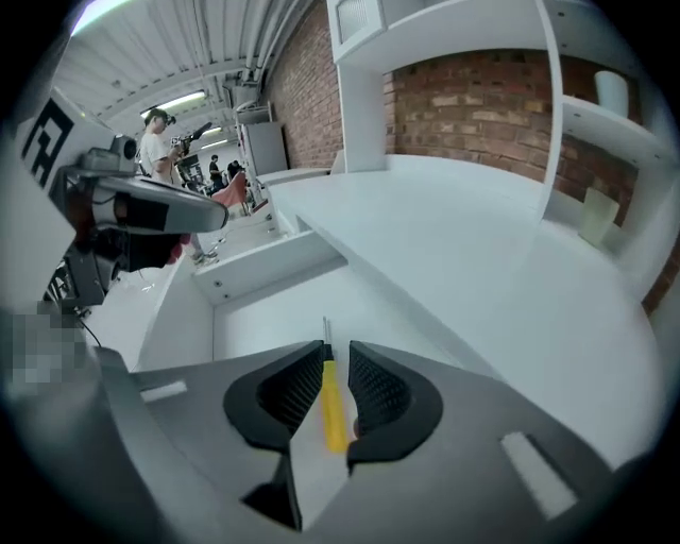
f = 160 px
Q1. Estimate the camera's range to the spot at pixel (286,152). A rough figure will do. Say it as you would aloud.
A1. two hundred twenty centimetres

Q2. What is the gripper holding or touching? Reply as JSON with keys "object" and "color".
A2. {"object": "screwdriver", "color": "yellow"}

Q3. In terms of distance to the camera, which is greater: the screwdriver @ (332,408) or the spot at pixel (387,304)?
A3. the spot at pixel (387,304)

Q4. What's the depth of the drawer @ (271,319) in this frame? A rough figure will do. Say it as you would aloud.
A4. twenty-four centimetres

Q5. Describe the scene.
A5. A gripper is working at a white desk with an open drawer and shelves, set against a brick wall. Another gripper device is visible at the left. In the background is a large room with ceiling lights, where a person in a white shirt and headgear stands holding some equipment.

Q6. what is distance between the screwdriver @ (332,408) and the drawer @ (271,319)
A rough figure will do. Say it as you would aloud.
A6. sixteen centimetres

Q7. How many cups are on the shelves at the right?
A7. There are two cups on the shelves at the right.

